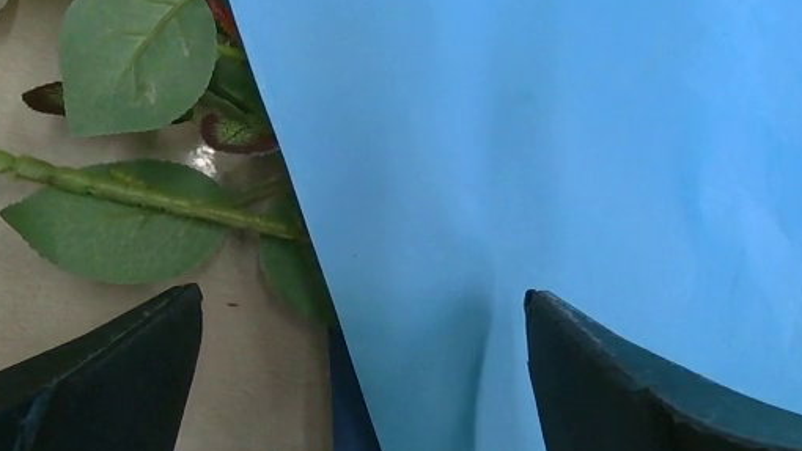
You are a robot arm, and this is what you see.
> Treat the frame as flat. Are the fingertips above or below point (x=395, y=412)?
Above.
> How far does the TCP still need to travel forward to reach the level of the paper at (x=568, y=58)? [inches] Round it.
3 in.
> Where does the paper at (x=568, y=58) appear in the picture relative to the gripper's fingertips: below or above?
Above.
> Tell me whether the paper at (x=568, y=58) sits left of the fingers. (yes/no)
No.
